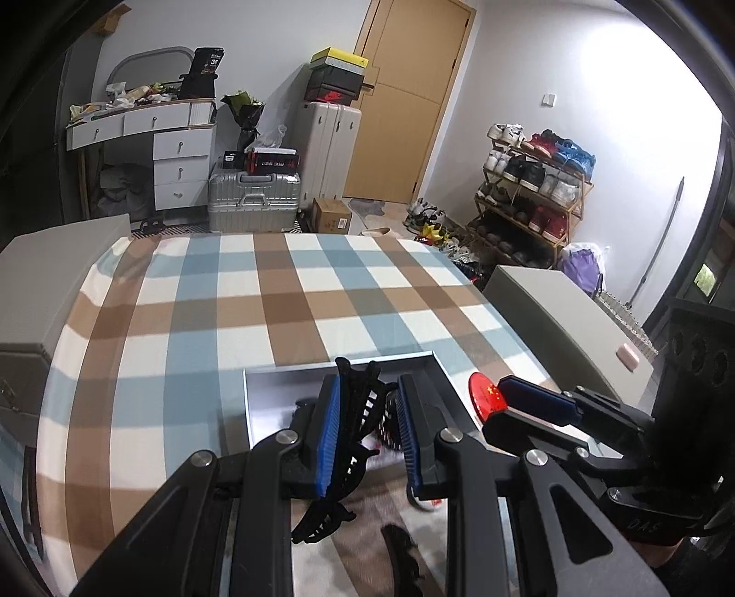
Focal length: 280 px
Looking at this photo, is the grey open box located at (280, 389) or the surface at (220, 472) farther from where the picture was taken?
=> Looks like the grey open box located at (280, 389).
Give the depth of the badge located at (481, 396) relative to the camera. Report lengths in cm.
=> Maybe 12.9 cm.
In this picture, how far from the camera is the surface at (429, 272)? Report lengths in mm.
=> That's 552 mm.
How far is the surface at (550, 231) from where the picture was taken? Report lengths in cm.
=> 121.1 cm or so.
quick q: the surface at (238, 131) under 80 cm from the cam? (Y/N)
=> N
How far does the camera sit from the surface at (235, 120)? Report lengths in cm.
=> The depth is 130.5 cm.
